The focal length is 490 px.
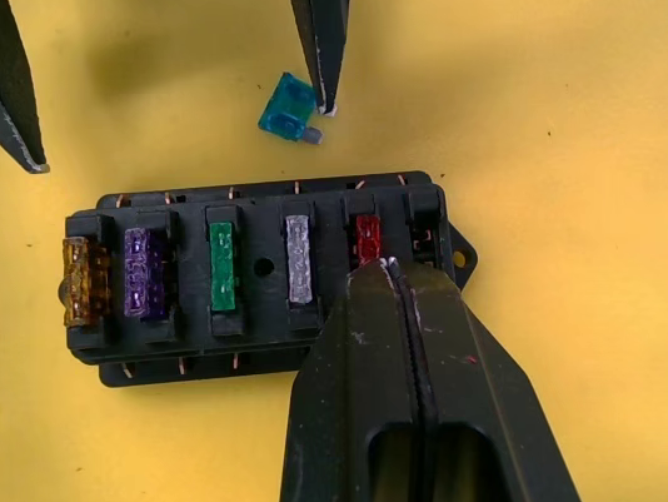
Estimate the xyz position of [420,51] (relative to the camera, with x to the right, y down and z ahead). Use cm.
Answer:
(2.8, -6.4, 15.6)

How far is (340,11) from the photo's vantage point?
0.379 ft

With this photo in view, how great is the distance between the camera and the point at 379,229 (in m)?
0.13

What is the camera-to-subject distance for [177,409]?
13.8cm

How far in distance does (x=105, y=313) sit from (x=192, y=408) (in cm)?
3.6

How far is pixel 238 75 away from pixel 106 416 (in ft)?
0.34

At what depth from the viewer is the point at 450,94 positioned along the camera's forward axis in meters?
0.15

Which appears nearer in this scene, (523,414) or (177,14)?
(523,414)

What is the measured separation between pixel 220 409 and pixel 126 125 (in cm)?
8.8

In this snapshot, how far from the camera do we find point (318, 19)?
115 millimetres

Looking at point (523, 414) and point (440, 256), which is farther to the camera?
point (440, 256)

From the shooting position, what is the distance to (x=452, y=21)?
0.16 meters

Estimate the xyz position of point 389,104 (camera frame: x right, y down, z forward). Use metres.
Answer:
(0.018, -0.046, 0.153)

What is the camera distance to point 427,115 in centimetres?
15.3

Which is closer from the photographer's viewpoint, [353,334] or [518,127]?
[353,334]

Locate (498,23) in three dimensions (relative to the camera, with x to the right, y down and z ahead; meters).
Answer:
(0.054, -0.075, 0.158)

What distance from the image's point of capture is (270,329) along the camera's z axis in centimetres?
12.5

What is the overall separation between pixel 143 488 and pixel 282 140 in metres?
0.10

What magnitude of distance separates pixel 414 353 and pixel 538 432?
0.058 ft

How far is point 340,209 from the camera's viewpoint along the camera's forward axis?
0.13m
